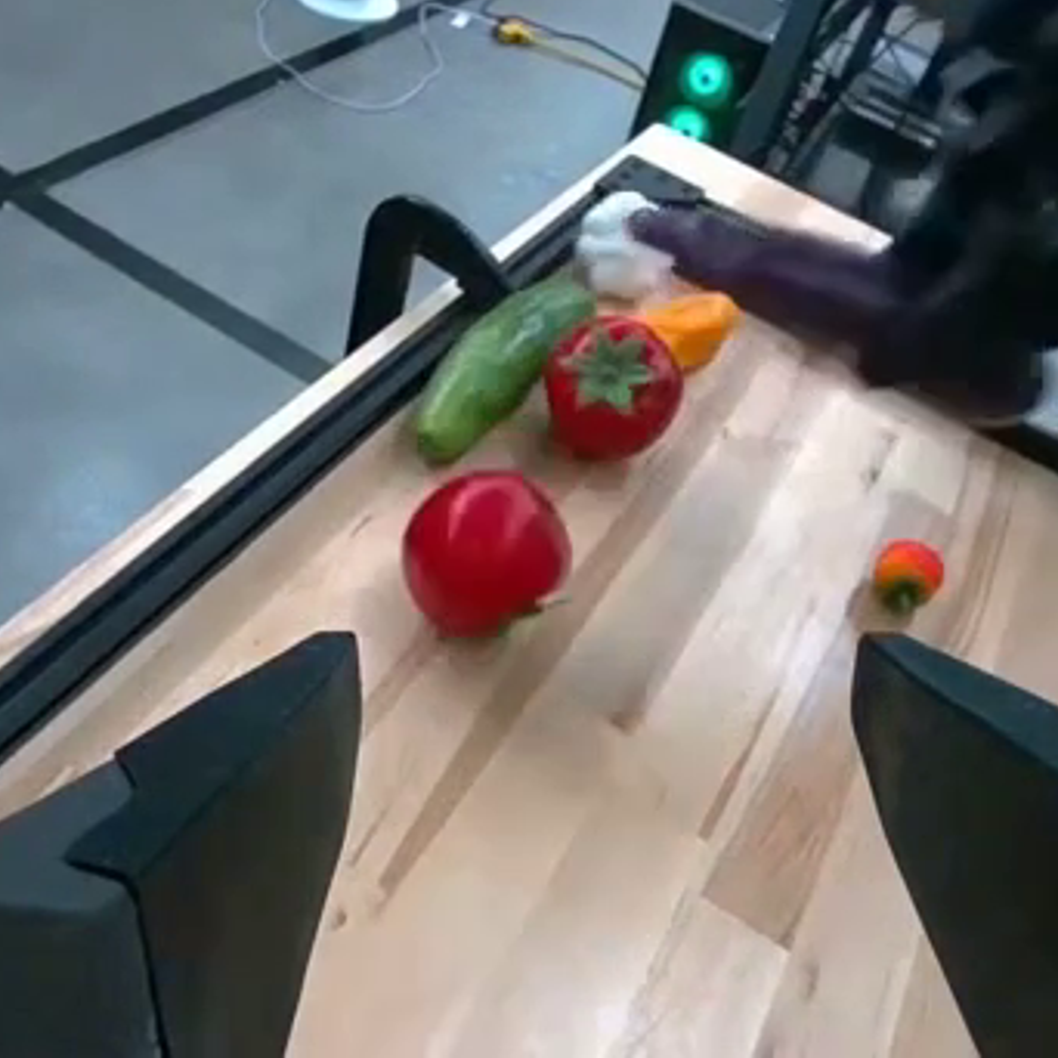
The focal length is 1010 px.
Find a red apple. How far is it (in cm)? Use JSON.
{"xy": [484, 549], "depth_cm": 39.9}
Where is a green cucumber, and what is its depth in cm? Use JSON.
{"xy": [499, 363], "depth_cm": 50.4}
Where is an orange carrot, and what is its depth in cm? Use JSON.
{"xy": [688, 323], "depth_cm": 57.3}
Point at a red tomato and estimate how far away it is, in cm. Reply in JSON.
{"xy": [610, 385], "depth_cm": 48.3}
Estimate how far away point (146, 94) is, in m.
2.249
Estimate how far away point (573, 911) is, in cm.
36.6
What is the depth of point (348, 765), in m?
0.099
